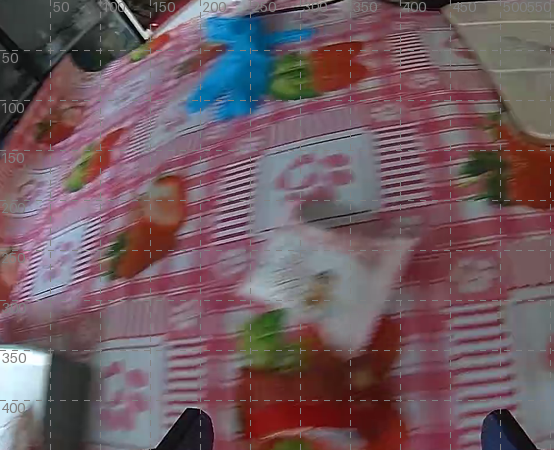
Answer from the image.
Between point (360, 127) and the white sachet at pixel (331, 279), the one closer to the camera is the white sachet at pixel (331, 279).
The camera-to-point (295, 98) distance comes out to 28 cm.
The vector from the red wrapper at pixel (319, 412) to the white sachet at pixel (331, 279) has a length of 6 cm.
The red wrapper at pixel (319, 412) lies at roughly 15 cm from the camera.
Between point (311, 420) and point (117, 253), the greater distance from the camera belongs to point (117, 253).
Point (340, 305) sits 15 cm from the camera.
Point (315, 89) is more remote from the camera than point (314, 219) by 7 cm.
